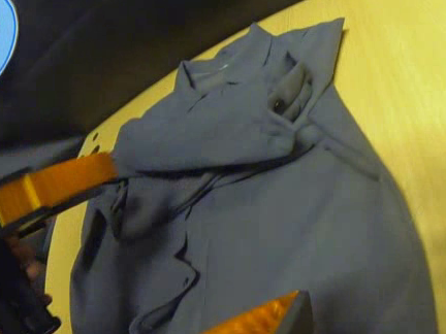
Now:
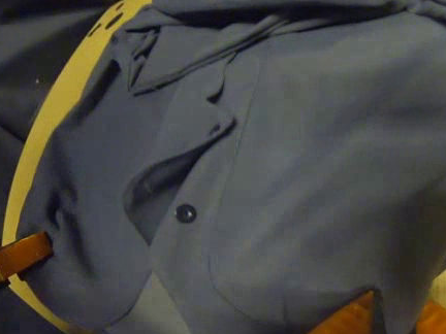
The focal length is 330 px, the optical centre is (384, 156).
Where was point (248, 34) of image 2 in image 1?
[195, 189]
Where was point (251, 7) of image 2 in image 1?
[186, 169]
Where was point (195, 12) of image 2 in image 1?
[148, 171]
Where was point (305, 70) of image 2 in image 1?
[241, 228]
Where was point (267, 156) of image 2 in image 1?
[228, 309]
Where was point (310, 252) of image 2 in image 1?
out of view
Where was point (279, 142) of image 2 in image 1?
[233, 298]
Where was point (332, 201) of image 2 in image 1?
out of view
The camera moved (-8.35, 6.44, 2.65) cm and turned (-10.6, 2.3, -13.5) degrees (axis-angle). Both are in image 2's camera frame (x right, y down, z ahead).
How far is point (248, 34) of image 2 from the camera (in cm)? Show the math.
In image 1: (195, 189)
Lens distortion: too large to triangulate
Depth ≈ 26.7 cm
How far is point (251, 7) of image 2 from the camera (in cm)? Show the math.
In image 1: (186, 169)
Lens distortion: too large to triangulate
Depth ≈ 25.2 cm
